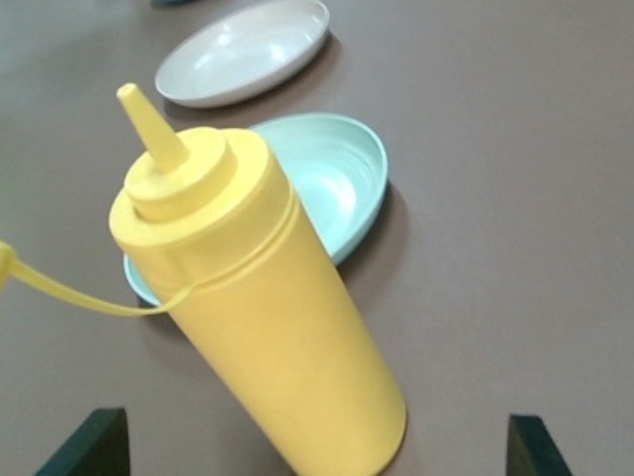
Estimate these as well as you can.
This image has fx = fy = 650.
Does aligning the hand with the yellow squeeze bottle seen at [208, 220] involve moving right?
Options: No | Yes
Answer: No
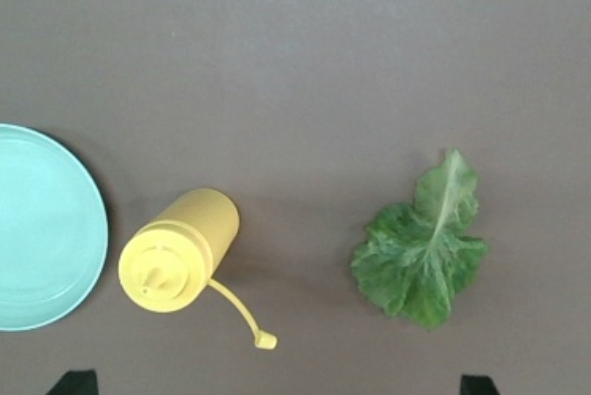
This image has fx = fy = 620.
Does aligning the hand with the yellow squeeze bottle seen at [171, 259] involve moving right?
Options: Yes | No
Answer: No
